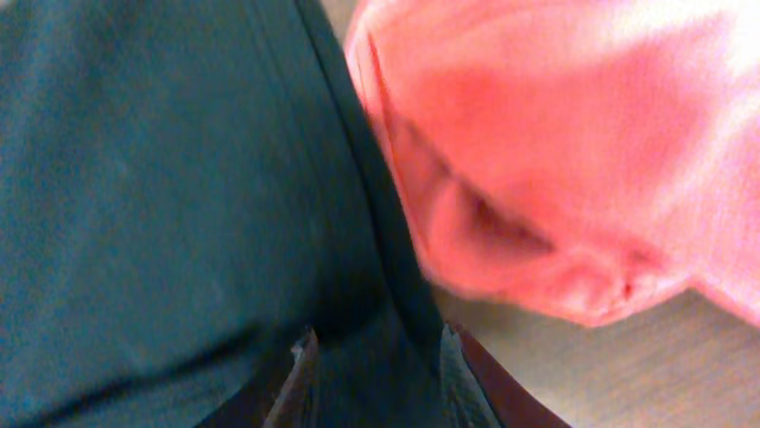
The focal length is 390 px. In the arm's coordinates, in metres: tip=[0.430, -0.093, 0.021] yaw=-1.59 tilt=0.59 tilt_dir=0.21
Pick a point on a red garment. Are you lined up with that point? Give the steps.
Red garment: at (563, 111)
Where the gripper would land: (390, 333)
Offset right in the image ≈ 0.051 m
Offset up in the image ≈ 0.065 m
Image right, in the arm's axes = (cos(yaw), sin(yaw)) = (cos(-1.59), sin(-1.59)) = (-0.019, -1.000)
Image up, in the arm's axes = (-sin(yaw), cos(yaw)) = (1.000, -0.019)
Move = offset right * image right + offset up * image up = 0.051 * (-0.019, -1.000) + 0.065 * (1.000, -0.019) = (0.064, -0.052) m
Goal = tip + move = (0.430, -0.093) + (0.064, -0.052) = (0.494, -0.145) m
Distance to move = sqrt(0.064^2 + (-0.052)^2) = 0.082 m
Lined up (within 0.02 m)? 0.082 >= 0.02, so no
